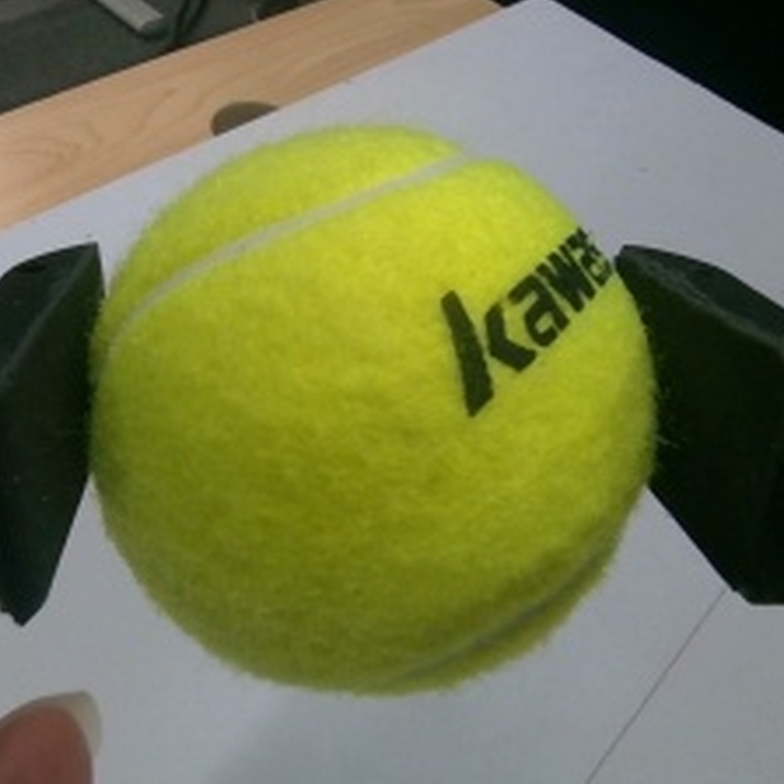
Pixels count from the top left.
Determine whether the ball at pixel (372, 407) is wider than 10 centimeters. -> No
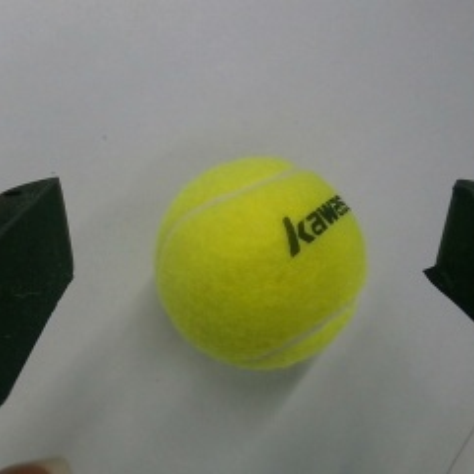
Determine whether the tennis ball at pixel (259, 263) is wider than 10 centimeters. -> No
